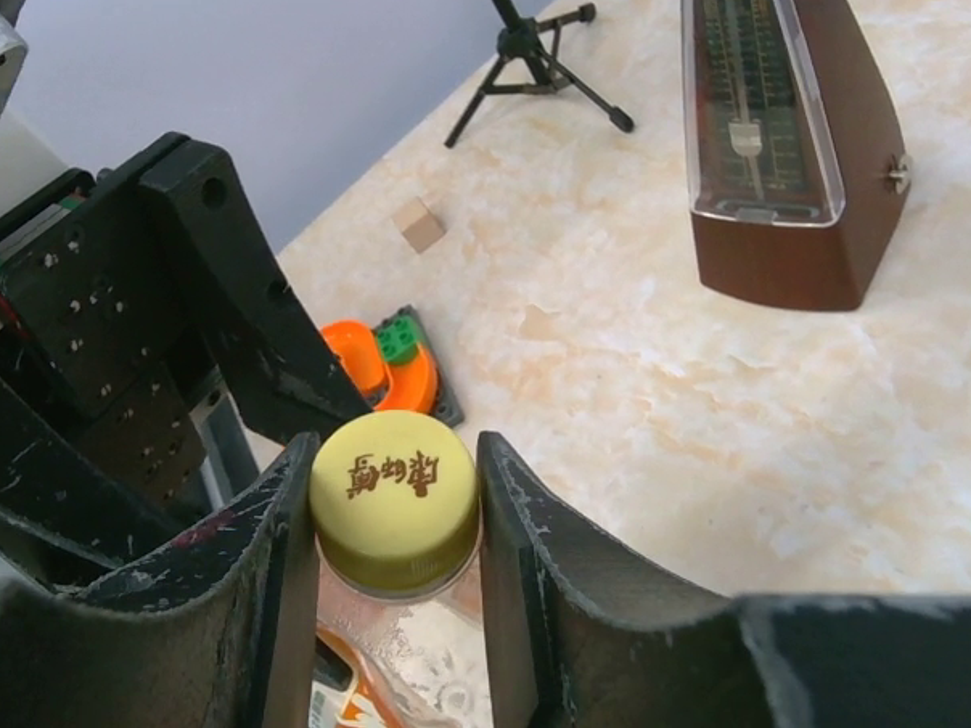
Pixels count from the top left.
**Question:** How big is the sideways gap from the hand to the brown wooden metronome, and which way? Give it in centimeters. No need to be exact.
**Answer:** right 19

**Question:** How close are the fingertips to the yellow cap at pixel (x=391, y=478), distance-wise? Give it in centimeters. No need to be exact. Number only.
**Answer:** 3

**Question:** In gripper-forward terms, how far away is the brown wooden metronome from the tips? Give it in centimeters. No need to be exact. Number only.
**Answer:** 21

